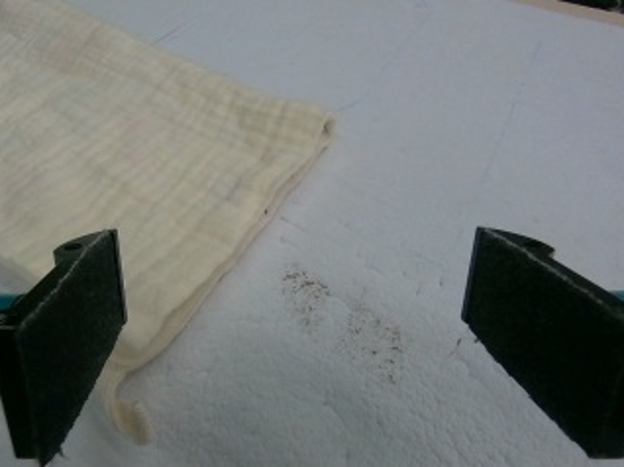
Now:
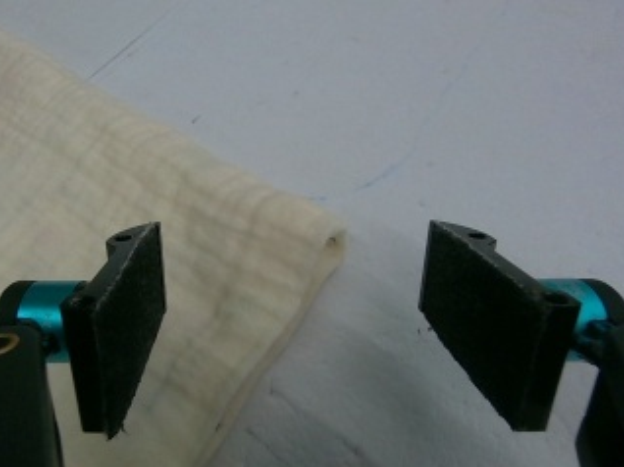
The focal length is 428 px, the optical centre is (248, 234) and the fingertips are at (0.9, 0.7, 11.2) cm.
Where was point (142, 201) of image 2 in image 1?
[206, 106]
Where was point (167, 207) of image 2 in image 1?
[225, 108]
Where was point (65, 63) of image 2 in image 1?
[129, 36]
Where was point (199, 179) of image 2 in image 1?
[245, 93]
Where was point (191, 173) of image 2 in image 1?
[240, 91]
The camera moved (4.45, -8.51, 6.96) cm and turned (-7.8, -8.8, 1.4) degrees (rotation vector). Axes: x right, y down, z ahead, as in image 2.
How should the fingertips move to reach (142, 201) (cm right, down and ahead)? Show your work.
Same point in image 1: (206, 106)
Lens distortion: small
With the camera's turn undone = (206, 106) rotated by (7.8, 8.8, -1.4) degrees = (268, 40)
Shift in y = 40 - 201 = -161 px
Pixels from centre = 40 - 234 = -194 px
Depth = (focal length * move down - pixels from centre * move ahead) / shift = (428 * (-8.51) - (-194) * 6.96) / (-161) = (-3642.28 - (-1350.24)) / (-161) = -2292.04 / (-161) = 14.2 cm
Right of the camera = (x - centre x) * depth / focal length = (142 - 248) * 14.2 / 428 = -3.5 cm
Down from the camera = (y - centre y) * depth / focal length = (201 - 234) * 14.2 / 428 = -1.1 cm
From the fingertips = (right, down, depth) - fingertips = (-3.5, -1.1, 14.2) - (0.9, 0.7, 11.2) = (-4.4, -1.8, 3.0) cm
Would closing now pinch that exact spot? no
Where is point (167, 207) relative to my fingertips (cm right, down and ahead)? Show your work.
Same point in image 1: (225, 108)
Lens distortion: small
With the camera's turn undone = (225, 108) rotated by (7.8, 8.8, -1.4) degrees = (288, 41)
Shift in y = 41 - 207 = -166 px
Pixels from centre = 41 - 234 = -193 px
Depth = (focal length * move down - pixels from centre * move ahead) / shift = (428 * (-8.51) - (-193) * 6.96) / (-166) = (-3642.28 - (-1343.28)) / (-166) = -2299 / (-166) = 13.8 cm
Right of the camera = (x - centre x) * depth / focal length = (167 - 248) * 13.8 / 428 = -2.6 cm
Down from the camera = (y - centre y) * depth / focal length = (207 - 234) * 13.8 / 428 = -0.9 cm
From the fingertips = (right, down, depth) - fingertips = (-2.6, -0.9, 13.8) - (0.9, 0.7, 11.2) = (-3.5, -1.6, 2.6) cm
Would closing now pinch that exact spot? no
